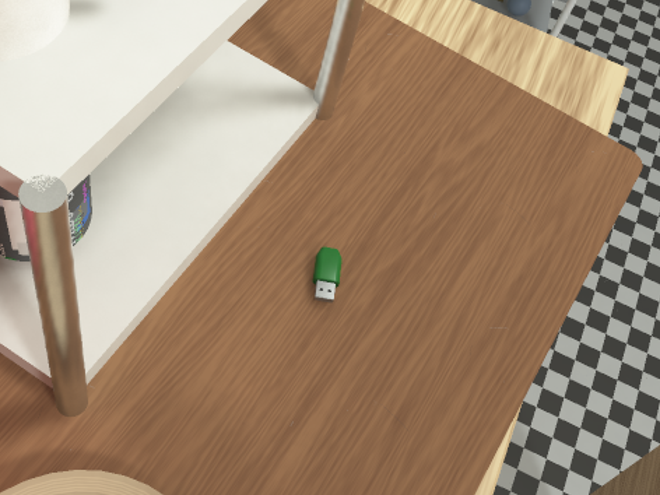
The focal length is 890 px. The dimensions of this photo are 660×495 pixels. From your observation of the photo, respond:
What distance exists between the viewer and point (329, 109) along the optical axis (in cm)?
63.6

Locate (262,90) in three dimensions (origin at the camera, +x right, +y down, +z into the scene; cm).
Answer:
(-4.8, -11.2, 62.9)

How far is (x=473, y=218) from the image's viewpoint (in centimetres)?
62.1

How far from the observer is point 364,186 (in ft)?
2.03

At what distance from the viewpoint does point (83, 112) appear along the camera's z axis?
355 mm

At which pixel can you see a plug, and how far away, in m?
(326, 273), 0.565 m

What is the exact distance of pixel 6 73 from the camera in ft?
1.17

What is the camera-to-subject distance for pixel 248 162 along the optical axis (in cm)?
59.2

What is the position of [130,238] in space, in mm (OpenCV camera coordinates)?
(-122, -6, 545)

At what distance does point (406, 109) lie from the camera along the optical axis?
2.180 feet

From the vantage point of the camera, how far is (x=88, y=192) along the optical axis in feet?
1.69
